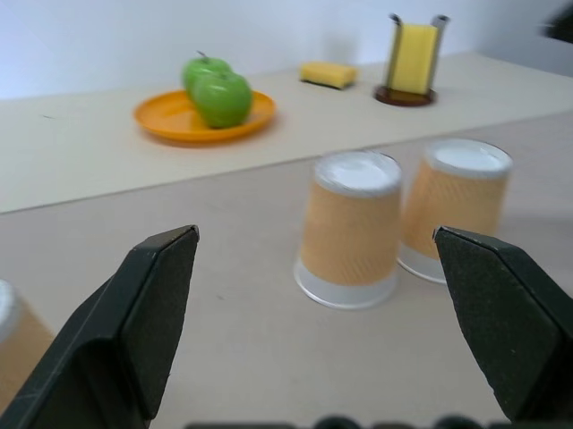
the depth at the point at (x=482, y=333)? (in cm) 8.0
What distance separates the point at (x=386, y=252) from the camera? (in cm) 22.7
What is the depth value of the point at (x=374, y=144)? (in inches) 17.7
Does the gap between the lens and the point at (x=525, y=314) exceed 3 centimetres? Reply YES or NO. YES
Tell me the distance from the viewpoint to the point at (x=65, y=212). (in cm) 32.8
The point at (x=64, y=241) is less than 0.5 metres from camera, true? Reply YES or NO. YES
